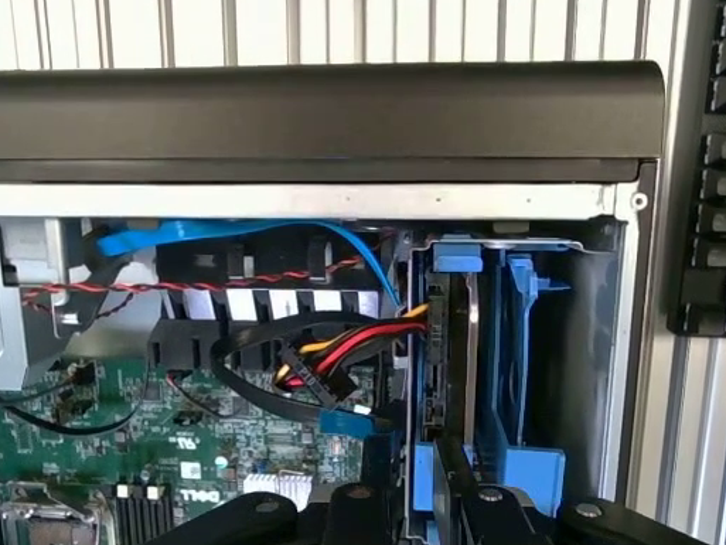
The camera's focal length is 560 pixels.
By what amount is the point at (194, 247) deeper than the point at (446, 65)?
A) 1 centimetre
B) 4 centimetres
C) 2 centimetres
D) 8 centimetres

D) 8 centimetres

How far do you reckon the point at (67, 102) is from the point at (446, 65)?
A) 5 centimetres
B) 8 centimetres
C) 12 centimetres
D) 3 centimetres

C) 12 centimetres

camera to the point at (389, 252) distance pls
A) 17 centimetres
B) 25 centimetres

B) 25 centimetres

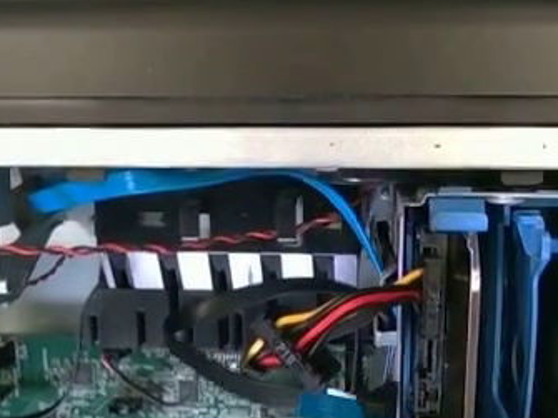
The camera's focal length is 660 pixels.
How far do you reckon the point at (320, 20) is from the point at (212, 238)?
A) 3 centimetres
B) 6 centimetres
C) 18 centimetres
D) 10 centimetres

D) 10 centimetres

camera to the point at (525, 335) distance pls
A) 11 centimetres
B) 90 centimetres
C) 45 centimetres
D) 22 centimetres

D) 22 centimetres

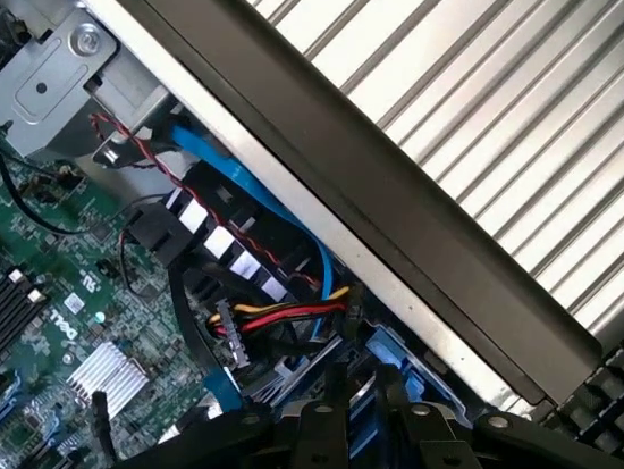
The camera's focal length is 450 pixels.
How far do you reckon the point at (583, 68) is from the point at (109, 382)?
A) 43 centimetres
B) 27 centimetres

A) 43 centimetres

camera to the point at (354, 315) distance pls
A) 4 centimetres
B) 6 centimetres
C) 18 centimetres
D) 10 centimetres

C) 18 centimetres

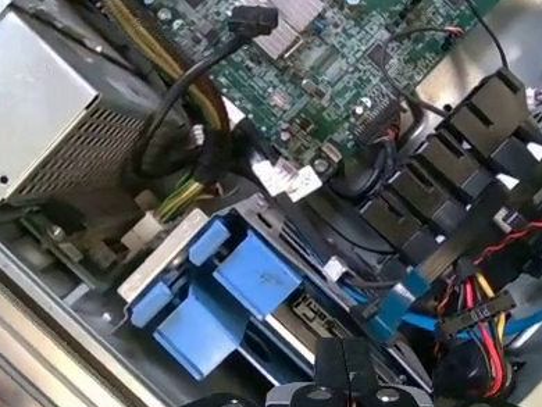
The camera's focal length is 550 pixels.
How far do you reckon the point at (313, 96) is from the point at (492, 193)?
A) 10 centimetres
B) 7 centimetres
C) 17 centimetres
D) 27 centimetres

C) 17 centimetres

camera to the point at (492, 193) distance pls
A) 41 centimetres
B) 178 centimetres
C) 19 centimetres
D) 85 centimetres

C) 19 centimetres

